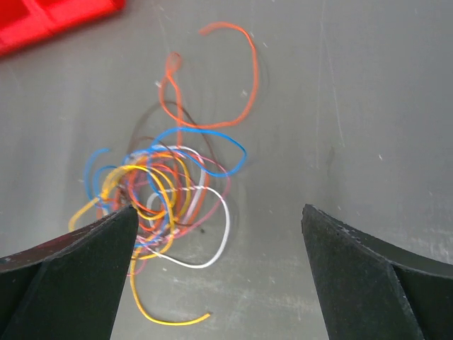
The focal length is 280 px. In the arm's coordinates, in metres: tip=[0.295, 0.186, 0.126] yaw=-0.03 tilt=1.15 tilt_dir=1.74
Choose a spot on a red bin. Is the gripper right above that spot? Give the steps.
Red bin: pixel (29, 21)
Where the gripper would land: (273, 221)
Offset right in the picture ~ -0.324 m
Offset up in the picture ~ 0.283 m
Picture right, in the arm's axes = (cos(yaw), sin(yaw)) = (cos(-0.03), sin(-0.03)) = (1.000, -0.030)
Picture up, in the arm's axes = (-sin(yaw), cos(yaw)) = (0.030, 1.000)
Move = offset right * picture right + offset up * picture up = -0.324 * (1.000, -0.030) + 0.283 * (0.030, 1.000) = (-0.316, 0.293) m
New position = tip + move = (0.295, 0.186) + (-0.316, 0.293) = (-0.021, 0.479) m
Length of the move = sqrt((-0.316)**2 + 0.293**2) = 0.431 m
Lined up (within 0.02 m)? 0.431 >= 0.02, so no
